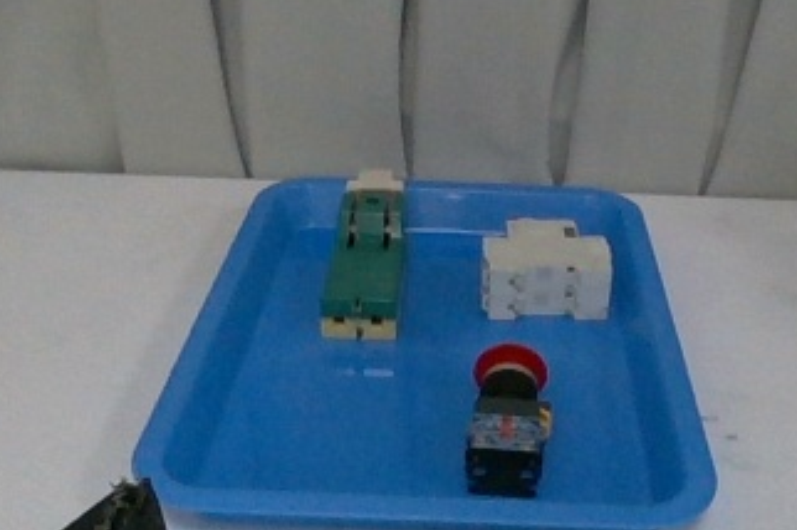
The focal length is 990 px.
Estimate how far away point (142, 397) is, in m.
0.533
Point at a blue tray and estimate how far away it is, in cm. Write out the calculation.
Location: (285, 422)
Endpoints: (186, 345), (683, 367)
Apparent span = √((683 − 186)² + (367 − 345)²) = 497 px
Actual span ≈ 26.2 cm
Distance from the camera = focal length × actual span ÷ apparent span = 990 × 26.2 ÷ 497 = 52.2 cm
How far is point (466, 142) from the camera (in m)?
0.726
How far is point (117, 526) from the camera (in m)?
0.089
